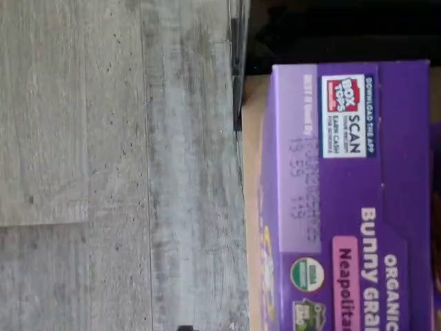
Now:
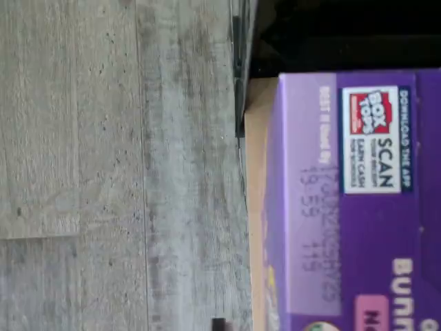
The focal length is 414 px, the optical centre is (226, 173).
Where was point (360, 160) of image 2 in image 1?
[335, 132]
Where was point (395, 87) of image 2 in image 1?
[362, 75]
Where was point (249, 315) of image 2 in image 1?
[246, 296]
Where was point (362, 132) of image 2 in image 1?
[336, 110]
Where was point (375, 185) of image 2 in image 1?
[346, 151]
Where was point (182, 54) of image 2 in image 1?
[184, 54]
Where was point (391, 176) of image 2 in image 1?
[358, 144]
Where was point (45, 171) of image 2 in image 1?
[55, 162]
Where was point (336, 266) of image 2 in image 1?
[317, 214]
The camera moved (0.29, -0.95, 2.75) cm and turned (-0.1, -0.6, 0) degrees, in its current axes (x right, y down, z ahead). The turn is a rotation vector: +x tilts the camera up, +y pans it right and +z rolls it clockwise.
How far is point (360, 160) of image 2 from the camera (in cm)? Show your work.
Match in image 1: (335, 132)
Lens distortion: small
Without the rotation = (335, 132) rotated by (0.1, 0.6, 0) degrees = (340, 131)
Disparity in y = 131 - 160 = -29 px
Pixels from centre = 131 - 173 = -42 px
Depth = (focal length × move down - pixels from centre × move ahead) / disparity = (414 × (-0.95) - (-42) × 2.75) / (-29) = (-393.3 - (-115.5)) / (-29) = -277.8 / (-29) = 9.6 cm
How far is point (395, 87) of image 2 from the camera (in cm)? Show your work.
Match in image 1: (362, 75)
Lens distortion: small
Without the rotation = (362, 75) rotated by (0.1, 0.6, 0) degrees = (367, 74)
Disparity in x = 367 - 395 = -28 px
Pixels from centre = 367 - 226 = 141 px
Depth = (focal length × move right - pixels from centre × move ahead) / disparity = (414 × 0.29 - 141 × 2.75) / (-28) = (120.06 - 387.75) / (-28) = -267.69 / (-28) = 9.6 cm
